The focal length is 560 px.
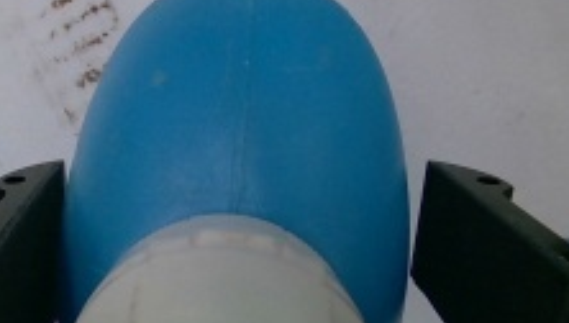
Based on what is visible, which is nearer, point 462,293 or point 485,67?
point 462,293

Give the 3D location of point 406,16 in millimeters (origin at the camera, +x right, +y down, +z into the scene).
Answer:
(47, -58, 237)

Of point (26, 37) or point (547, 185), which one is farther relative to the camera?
point (547, 185)

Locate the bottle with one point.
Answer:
(242,124)

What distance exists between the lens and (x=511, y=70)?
0.24 metres

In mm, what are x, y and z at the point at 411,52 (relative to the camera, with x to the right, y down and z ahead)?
(50, -44, 239)

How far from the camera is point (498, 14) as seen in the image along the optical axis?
0.788ft

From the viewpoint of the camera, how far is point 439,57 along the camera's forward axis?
9.45 inches

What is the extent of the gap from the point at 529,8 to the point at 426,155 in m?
0.07

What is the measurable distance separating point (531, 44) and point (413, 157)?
0.208 ft

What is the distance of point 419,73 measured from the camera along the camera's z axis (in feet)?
0.79

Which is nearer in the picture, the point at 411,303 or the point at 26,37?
the point at 26,37

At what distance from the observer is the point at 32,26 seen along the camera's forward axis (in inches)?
8.89

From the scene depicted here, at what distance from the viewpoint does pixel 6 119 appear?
229mm

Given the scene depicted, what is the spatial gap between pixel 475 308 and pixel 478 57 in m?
0.17

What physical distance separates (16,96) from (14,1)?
0.04 metres

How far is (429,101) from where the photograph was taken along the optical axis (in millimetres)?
242

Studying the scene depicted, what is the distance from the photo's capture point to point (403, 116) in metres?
0.24
